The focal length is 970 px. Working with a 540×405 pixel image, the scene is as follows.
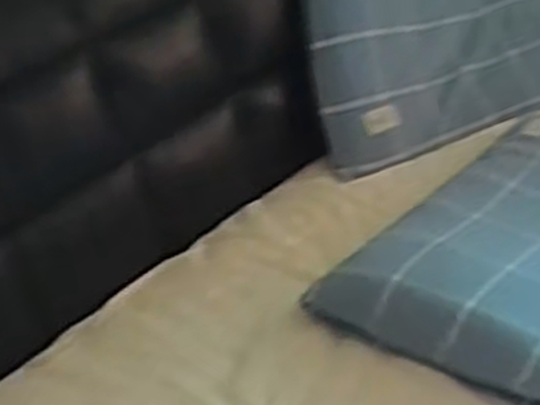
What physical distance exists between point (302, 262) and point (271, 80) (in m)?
0.38

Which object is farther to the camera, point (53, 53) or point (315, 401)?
point (53, 53)

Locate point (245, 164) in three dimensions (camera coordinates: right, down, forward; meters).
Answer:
(-0.039, -0.063, 1.654)

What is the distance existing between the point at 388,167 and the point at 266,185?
0.696 feet

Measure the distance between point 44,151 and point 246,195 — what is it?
1.244ft

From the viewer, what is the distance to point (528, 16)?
190.5cm

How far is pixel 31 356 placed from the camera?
4.592 ft

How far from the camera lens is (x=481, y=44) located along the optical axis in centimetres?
184.2

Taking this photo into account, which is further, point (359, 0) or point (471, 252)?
point (359, 0)

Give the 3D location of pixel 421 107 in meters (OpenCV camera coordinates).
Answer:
(0.277, -0.173, 1.763)

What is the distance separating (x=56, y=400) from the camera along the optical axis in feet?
4.30

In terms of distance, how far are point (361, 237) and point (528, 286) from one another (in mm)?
308

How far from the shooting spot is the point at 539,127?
1.65m

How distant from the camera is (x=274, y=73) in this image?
1679mm

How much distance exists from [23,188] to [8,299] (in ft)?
0.50

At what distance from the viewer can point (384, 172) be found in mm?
1660

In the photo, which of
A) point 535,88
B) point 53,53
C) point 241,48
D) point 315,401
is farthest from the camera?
point 535,88

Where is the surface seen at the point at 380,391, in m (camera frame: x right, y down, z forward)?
(0.145, 0.248, 1.256)

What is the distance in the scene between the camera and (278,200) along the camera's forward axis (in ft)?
5.40

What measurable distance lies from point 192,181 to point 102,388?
1.301ft

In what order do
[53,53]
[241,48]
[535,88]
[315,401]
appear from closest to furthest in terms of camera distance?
[315,401] < [53,53] < [241,48] < [535,88]

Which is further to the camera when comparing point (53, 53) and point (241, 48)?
point (241, 48)

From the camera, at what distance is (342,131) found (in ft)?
5.62
